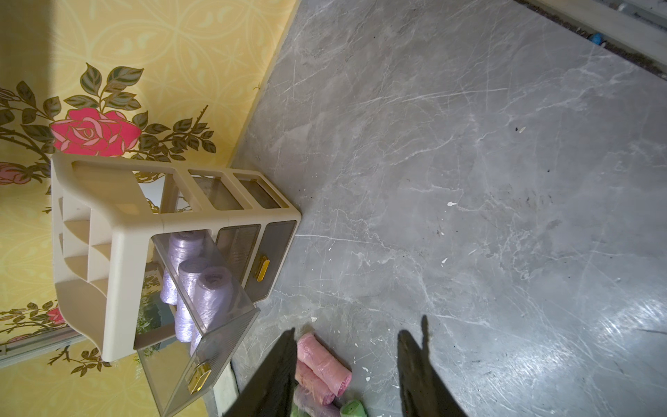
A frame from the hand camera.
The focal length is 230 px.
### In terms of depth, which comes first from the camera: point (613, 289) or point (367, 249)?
point (613, 289)

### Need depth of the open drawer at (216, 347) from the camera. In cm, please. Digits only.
24.8

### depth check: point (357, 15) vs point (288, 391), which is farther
point (357, 15)

